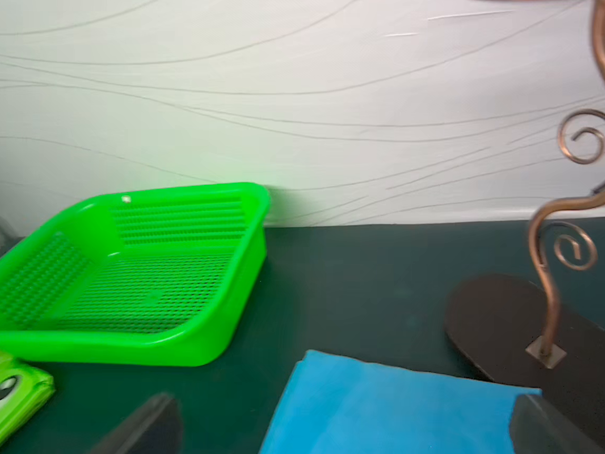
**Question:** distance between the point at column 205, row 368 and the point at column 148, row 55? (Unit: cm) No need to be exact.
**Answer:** 39

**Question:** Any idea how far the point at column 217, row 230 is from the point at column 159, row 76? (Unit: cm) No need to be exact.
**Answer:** 23

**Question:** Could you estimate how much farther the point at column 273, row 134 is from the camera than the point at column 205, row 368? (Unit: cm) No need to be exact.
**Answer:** 9

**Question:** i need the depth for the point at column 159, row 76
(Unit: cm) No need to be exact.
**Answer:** 52

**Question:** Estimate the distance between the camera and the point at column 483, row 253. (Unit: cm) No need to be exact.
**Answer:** 47

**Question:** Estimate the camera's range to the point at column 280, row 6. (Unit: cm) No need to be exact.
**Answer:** 43

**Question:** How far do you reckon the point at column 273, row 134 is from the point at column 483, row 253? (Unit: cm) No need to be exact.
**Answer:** 34

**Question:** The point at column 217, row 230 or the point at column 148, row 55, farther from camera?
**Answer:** point at column 217, row 230

